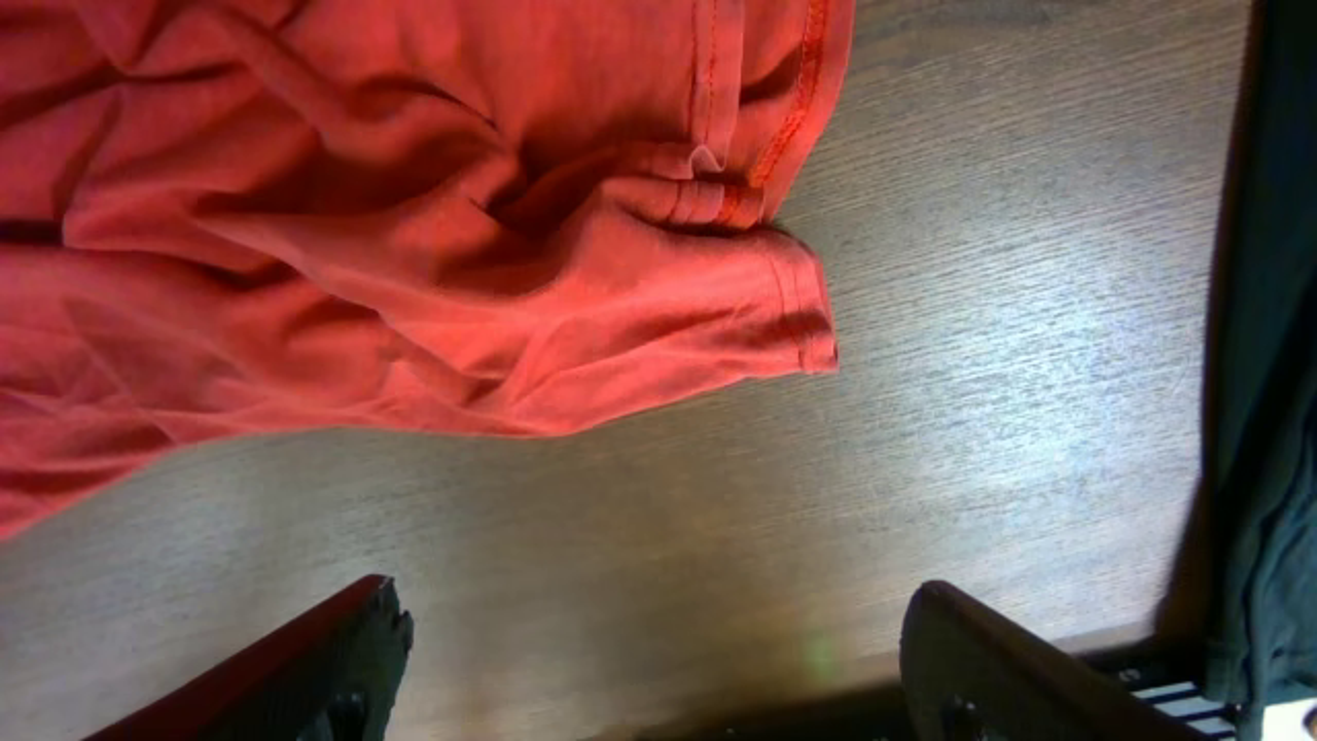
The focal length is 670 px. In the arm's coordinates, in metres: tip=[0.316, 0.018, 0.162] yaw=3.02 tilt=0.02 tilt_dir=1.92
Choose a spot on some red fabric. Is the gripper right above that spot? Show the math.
Red fabric: at (381, 213)
Spot straight below the gripper: (651, 288)
Offset right in the picture ≈ -0.084 m
Offset up in the picture ≈ 0.026 m
Picture right, in the arm's axes = (cos(yaw), sin(yaw)) = (cos(3.02), sin(3.02)) = (-0.993, 0.121)
Picture up, in the arm's axes = (-sin(yaw), cos(yaw)) = (-0.121, -0.993)
Move = offset right · picture right + offset up · picture up = -0.084 · (-0.993, 0.121) + 0.026 · (-0.121, -0.993) = (0.080, -0.036) m
Goal = tip + move = (0.316, 0.018) + (0.080, -0.036) = (0.396, -0.018) m
Distance to move = √(0.080² + (-0.036)²) = 0.088 m
Lined up (within 0.02 m)? 0.088 ≥ 0.02, so no
